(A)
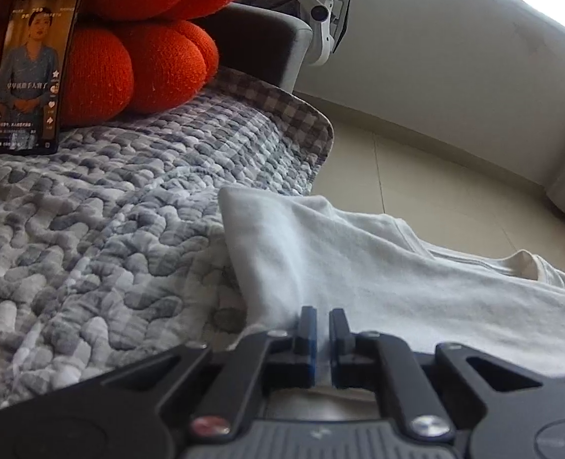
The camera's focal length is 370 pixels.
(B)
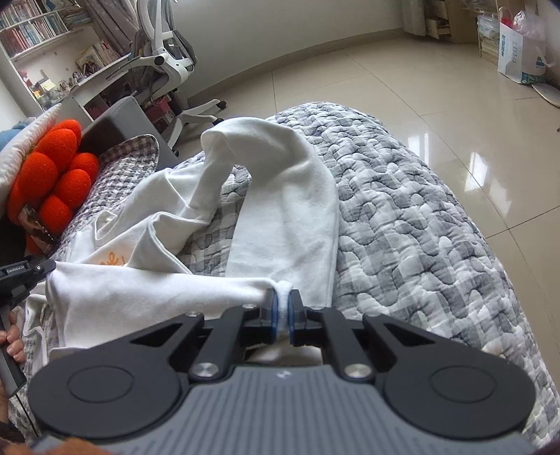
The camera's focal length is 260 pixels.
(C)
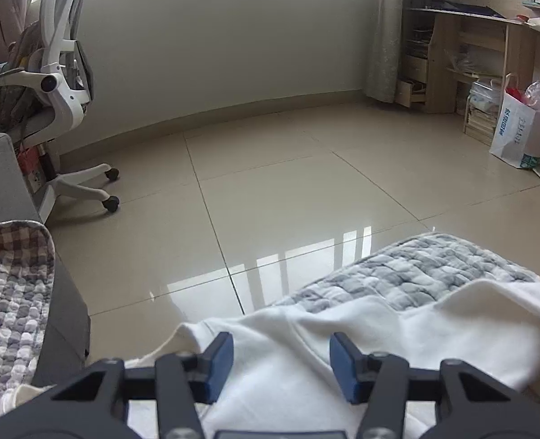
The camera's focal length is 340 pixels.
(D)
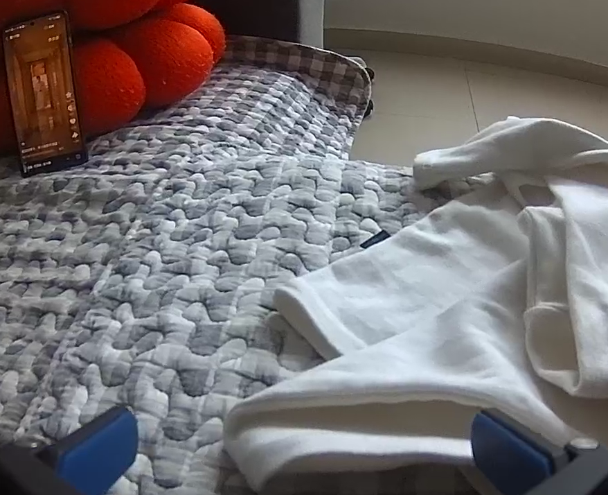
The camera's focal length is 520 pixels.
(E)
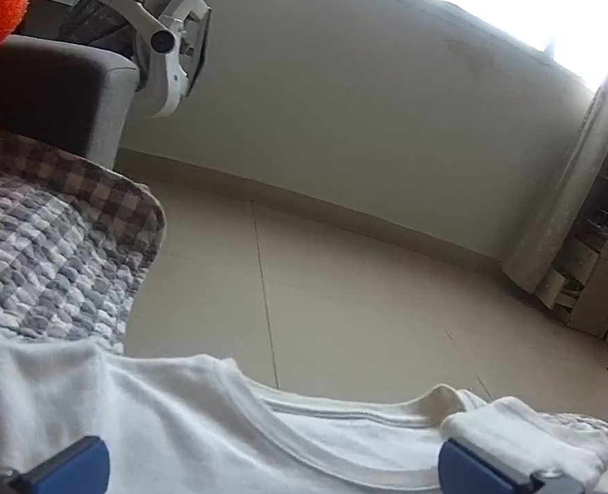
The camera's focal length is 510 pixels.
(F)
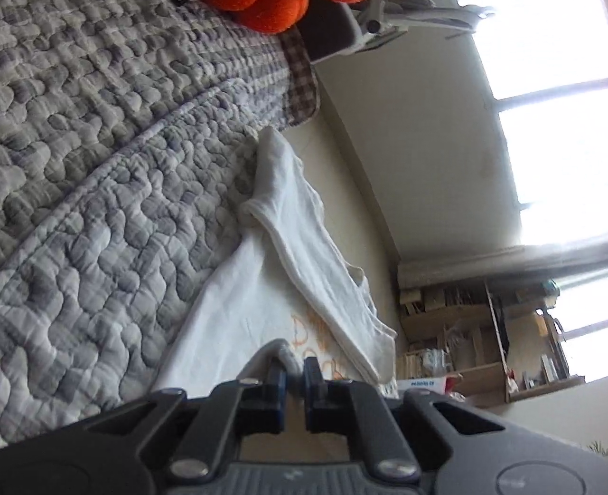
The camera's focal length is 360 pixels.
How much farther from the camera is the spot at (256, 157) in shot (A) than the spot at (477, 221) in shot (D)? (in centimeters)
10.0 cm
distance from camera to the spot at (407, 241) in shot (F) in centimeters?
258.6 cm
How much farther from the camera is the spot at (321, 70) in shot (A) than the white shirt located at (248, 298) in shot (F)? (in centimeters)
168.2 cm
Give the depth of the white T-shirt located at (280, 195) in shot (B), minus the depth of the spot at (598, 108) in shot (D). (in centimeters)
-148.5 cm
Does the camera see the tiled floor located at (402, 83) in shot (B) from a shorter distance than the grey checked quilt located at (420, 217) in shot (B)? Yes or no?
no
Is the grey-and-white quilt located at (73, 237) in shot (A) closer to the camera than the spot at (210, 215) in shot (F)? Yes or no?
yes
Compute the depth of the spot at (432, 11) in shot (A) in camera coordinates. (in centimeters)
166.0 cm
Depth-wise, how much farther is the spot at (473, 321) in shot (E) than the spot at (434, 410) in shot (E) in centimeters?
144.2 cm
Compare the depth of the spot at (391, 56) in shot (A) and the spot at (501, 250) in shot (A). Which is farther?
the spot at (391, 56) in shot (A)
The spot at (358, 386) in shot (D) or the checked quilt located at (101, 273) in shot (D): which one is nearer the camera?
the spot at (358, 386) in shot (D)
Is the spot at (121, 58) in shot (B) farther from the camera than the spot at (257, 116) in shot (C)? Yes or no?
no
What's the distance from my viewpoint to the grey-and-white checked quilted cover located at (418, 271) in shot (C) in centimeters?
25.0 cm
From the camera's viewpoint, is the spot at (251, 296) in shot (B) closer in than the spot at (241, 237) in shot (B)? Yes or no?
yes
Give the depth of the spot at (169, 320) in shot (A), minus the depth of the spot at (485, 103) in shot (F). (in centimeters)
-175.5 cm
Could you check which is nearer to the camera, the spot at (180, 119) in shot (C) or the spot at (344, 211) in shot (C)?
the spot at (344, 211) in shot (C)
